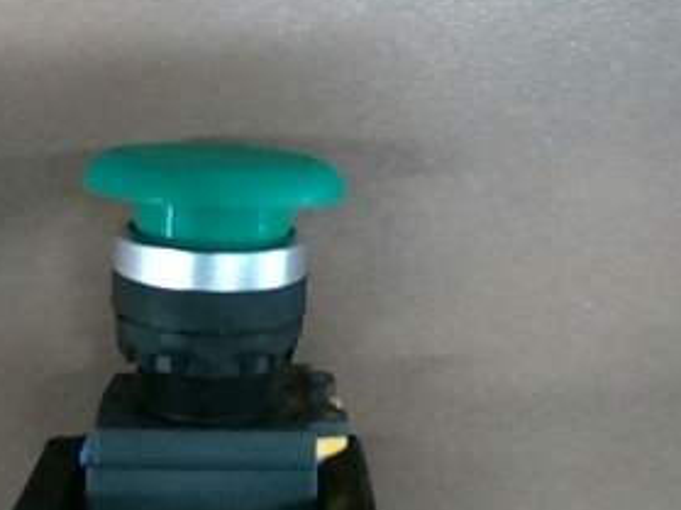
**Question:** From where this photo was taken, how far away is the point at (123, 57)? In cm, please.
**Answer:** 15.1 cm

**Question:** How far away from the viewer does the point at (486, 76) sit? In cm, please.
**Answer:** 15.8 cm

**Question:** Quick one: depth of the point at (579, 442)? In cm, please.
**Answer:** 17.3 cm

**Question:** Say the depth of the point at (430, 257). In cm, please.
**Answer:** 16.3 cm

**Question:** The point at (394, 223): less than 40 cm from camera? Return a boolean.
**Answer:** true

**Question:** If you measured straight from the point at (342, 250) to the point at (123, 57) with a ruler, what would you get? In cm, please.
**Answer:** 4.9 cm

